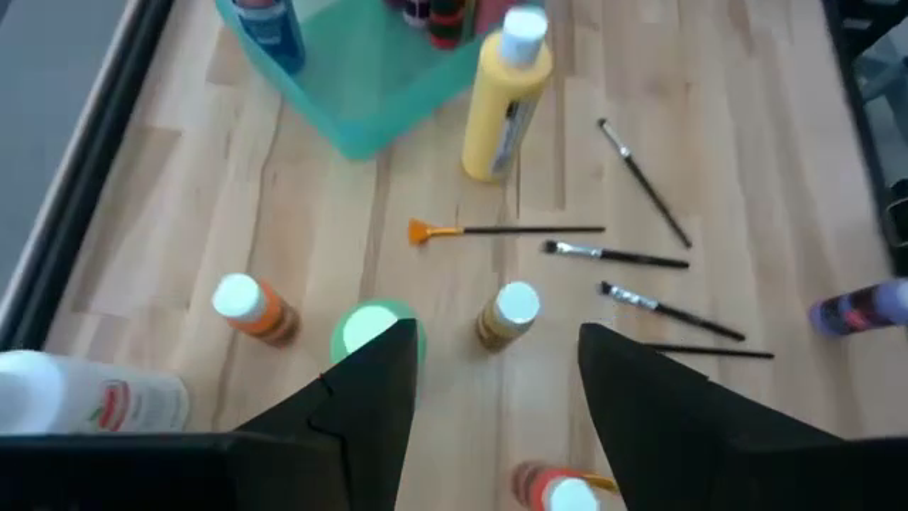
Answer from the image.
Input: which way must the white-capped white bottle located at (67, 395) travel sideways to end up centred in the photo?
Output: right
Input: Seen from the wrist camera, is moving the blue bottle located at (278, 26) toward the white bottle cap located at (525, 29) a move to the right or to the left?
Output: right
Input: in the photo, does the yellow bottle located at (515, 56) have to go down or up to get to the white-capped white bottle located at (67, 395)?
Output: down
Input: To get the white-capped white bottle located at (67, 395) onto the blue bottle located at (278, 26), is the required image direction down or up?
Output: up
